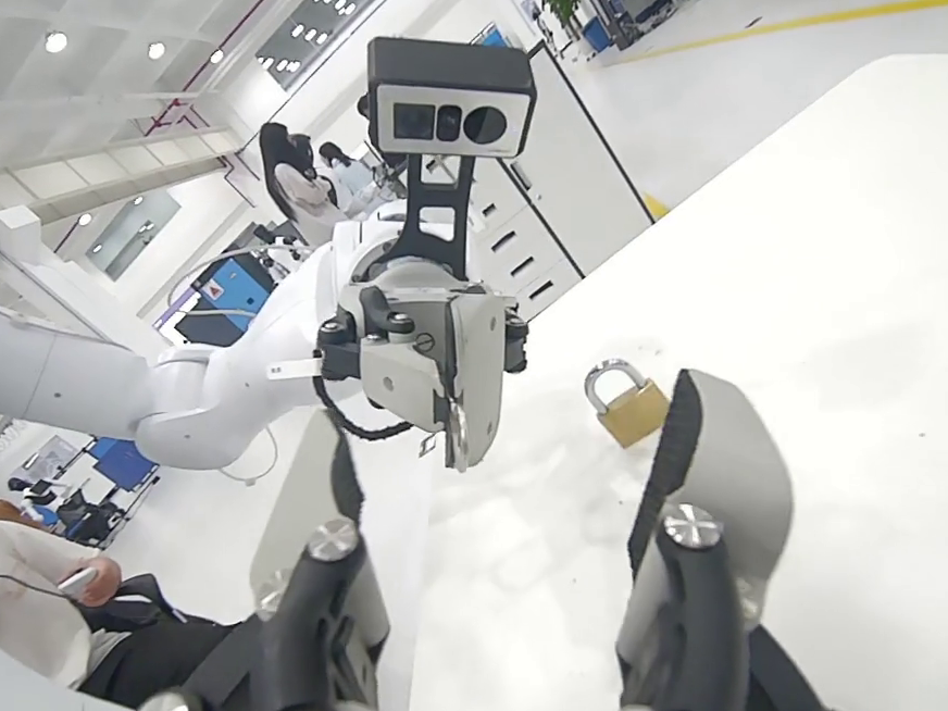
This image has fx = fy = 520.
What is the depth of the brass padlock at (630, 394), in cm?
34.1
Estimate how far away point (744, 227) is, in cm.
45.6
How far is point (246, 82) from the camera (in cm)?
574.5
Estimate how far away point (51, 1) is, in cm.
377.8
